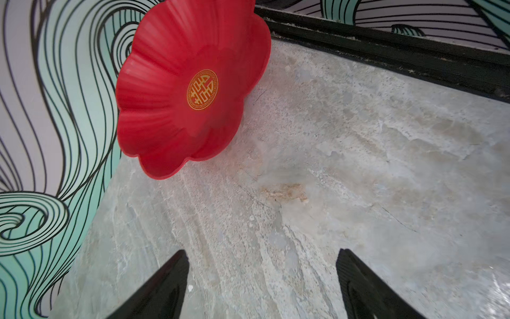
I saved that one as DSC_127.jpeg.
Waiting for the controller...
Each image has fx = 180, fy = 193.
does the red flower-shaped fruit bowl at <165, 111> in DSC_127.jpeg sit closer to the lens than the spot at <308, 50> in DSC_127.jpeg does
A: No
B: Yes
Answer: A
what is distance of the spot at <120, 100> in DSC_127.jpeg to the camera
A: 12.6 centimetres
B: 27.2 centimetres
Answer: B
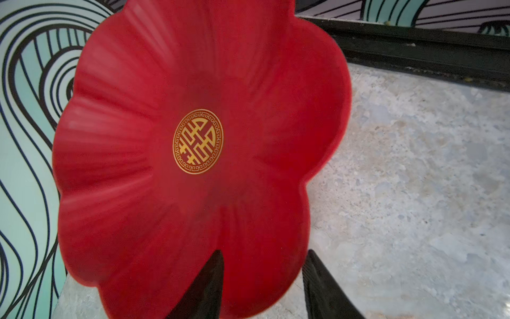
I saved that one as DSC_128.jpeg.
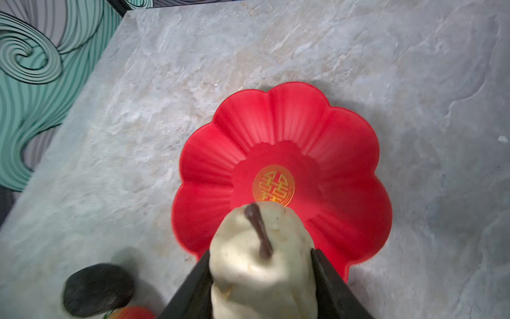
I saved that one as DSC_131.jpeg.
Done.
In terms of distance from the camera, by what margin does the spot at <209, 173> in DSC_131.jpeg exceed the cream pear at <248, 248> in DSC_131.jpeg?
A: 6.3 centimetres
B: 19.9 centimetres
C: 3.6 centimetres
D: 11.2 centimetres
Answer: B
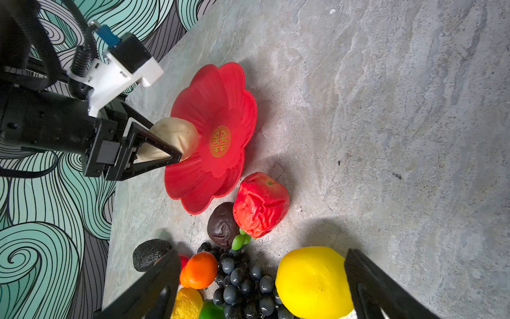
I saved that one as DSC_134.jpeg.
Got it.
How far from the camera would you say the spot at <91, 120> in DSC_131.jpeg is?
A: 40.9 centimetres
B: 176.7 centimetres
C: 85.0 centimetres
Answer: A
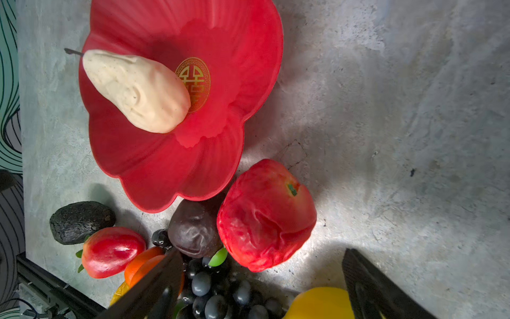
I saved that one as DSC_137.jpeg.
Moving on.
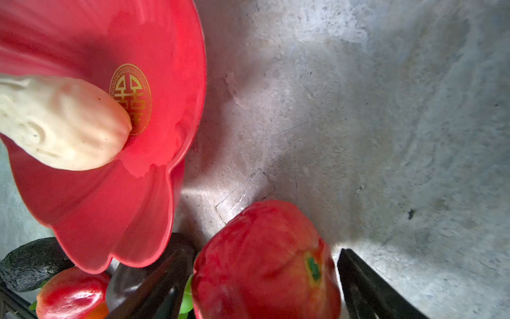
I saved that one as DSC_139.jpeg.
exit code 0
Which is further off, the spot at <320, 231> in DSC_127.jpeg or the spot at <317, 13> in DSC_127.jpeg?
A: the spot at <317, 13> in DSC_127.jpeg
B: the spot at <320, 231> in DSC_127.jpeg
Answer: A
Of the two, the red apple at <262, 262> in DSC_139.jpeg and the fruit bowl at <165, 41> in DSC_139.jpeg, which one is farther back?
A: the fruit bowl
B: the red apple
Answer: A
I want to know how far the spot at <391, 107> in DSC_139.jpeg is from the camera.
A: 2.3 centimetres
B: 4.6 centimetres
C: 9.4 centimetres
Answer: C
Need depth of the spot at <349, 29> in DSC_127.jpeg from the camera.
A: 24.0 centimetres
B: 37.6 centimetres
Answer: A
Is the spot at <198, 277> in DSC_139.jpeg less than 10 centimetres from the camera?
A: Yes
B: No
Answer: A
